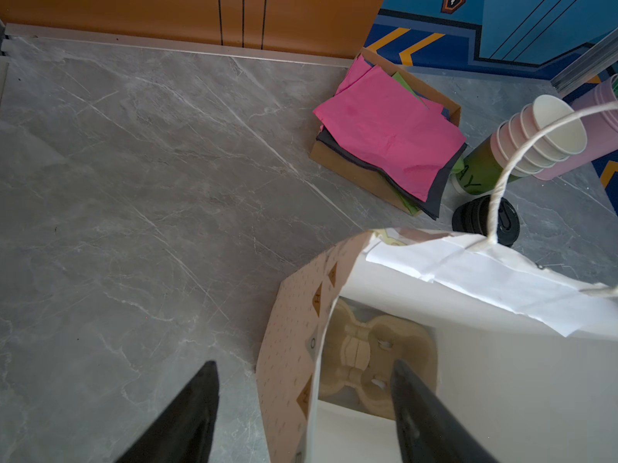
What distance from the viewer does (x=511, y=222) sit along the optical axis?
425 millimetres

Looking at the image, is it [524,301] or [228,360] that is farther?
[228,360]

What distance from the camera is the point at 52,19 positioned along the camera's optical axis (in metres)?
0.39

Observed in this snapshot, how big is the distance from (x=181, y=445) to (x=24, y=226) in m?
0.40

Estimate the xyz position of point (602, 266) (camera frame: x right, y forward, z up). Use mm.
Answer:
(583, 525, -64)

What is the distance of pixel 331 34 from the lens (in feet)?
1.61

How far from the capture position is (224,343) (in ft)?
1.07

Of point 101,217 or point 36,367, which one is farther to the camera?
point 101,217

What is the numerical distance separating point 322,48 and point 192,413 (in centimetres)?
59.0

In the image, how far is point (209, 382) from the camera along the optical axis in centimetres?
8.4

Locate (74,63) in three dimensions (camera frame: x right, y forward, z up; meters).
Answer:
(-0.347, 0.375, 0.232)

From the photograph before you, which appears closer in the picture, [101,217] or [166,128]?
[101,217]

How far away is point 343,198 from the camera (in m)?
0.42

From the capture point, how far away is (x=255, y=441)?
0.30m

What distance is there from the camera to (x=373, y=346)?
1.109 feet

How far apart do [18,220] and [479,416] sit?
1.830ft

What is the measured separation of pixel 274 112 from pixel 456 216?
1.174 feet
